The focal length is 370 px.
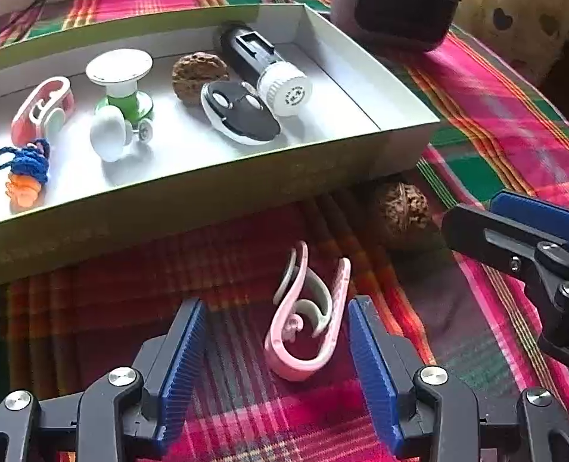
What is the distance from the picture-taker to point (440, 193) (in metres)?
0.19

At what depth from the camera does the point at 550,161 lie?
24.4 cm

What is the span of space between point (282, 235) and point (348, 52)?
0.14m

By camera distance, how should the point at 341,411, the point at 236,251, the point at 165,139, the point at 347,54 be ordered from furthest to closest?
1. the point at 347,54
2. the point at 165,139
3. the point at 236,251
4. the point at 341,411

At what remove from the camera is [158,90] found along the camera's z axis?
197 mm

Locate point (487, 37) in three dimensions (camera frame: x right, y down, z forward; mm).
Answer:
(431, -398, 607)

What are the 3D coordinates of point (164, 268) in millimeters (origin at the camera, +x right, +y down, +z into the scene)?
(-46, 15, 136)

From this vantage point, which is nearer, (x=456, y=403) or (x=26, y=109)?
(x=456, y=403)

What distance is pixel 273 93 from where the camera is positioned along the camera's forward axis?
18.5 centimetres

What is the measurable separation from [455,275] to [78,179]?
18.2 cm

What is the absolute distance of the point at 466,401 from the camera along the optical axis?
6.8 cm

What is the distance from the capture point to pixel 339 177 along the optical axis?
0.550 ft

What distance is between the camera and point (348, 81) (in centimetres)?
22.3

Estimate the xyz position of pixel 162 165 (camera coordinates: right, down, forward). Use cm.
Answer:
(-5.7, -3.1, 16.5)

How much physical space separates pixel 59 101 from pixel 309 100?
0.15m

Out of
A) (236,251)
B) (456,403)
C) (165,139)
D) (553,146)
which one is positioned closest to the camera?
(456,403)

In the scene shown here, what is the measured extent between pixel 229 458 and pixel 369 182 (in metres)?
0.14

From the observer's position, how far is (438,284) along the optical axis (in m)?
0.15

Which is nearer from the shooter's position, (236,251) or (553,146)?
(236,251)

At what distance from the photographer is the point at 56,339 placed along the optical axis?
110mm

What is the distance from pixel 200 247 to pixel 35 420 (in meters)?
0.09

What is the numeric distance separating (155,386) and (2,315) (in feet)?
0.28

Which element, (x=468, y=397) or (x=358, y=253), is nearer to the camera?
(x=468, y=397)
